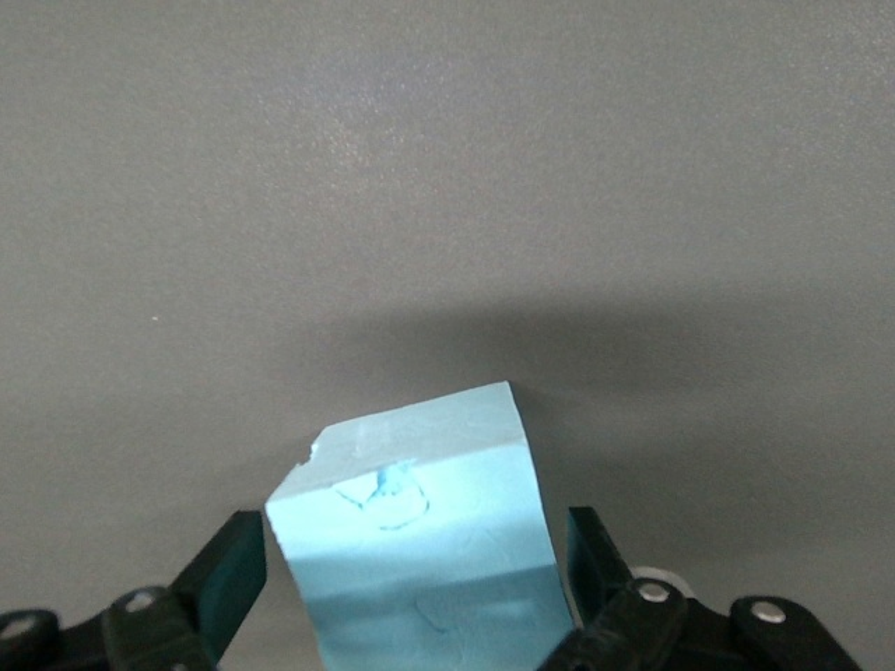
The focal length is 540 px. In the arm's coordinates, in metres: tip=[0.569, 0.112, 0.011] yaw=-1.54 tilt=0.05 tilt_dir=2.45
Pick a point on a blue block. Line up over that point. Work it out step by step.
Blue block: pixel (420, 559)
Going straight down, the gripper lands at: (417, 546)
Error right in the picture: about 0.006 m
Error up in the picture: about 0.019 m (measured parallel to the ground, though from here the point appears below the landing spot)
Picture right, in the arm's axes = (cos(yaw), sin(yaw)) = (cos(-1.54), sin(-1.54)) = (0.031, -1.000)
Picture up, in the arm's axes = (-sin(yaw), cos(yaw)) = (1.000, 0.031)
Move = error right * picture right + error up * picture up = 0.006 * (0.031, -1.000) + 0.019 * (1.000, 0.031) = (0.019, -0.005) m
Target = tip + move = (0.569, 0.112) + (0.019, -0.005) = (0.588, 0.107) m
Length of the move = sqrt(0.019^2 + (-0.005)^2) = 0.01965 m
Lined up to begin with (within 0.02 m)? 0.01965 < 0.02, so yes
